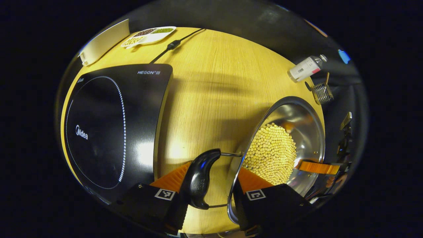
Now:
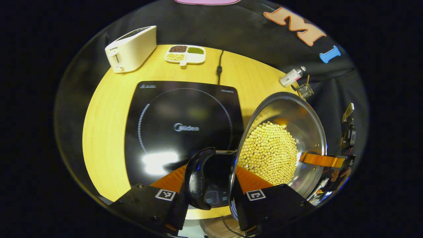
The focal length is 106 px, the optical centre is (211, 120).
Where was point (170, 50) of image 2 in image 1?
[135, 35]
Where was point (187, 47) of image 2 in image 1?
[156, 29]
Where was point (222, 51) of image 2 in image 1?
[202, 29]
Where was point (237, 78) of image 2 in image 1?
[207, 57]
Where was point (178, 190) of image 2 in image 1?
on the gripper
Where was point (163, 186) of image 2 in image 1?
on the gripper
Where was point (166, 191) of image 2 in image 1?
on the gripper
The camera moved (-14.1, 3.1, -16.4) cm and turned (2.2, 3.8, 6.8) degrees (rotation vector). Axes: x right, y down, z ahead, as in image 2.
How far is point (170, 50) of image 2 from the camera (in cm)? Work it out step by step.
In image 1: (135, 35)
Lens distortion: too large to triangulate
Depth by eye ≈ 31.7 cm
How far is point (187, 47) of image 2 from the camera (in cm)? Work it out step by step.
In image 1: (156, 29)
Lens distortion: too large to triangulate
Depth by eye ≈ 34.7 cm
